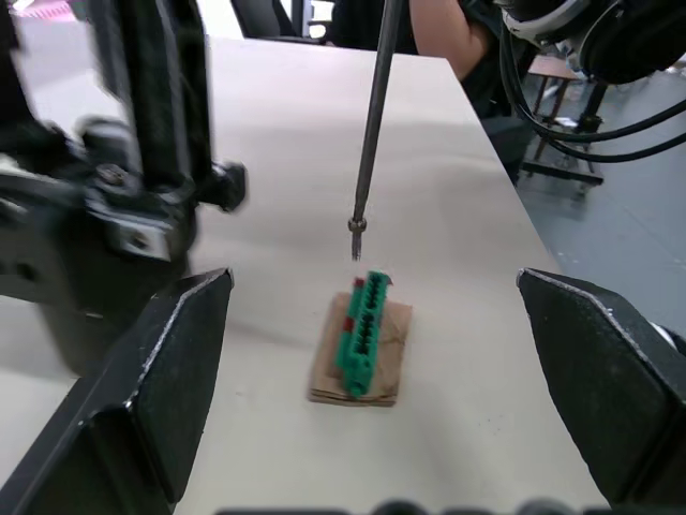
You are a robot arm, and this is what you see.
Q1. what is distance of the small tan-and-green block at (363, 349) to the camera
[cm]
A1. 13.2 cm

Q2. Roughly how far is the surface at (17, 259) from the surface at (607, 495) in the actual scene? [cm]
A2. 12.7 cm

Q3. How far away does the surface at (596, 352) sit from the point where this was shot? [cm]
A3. 7.1 cm

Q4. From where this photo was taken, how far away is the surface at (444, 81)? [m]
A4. 0.507 m

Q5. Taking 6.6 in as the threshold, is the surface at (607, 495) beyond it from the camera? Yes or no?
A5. no

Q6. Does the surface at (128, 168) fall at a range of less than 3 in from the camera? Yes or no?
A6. no

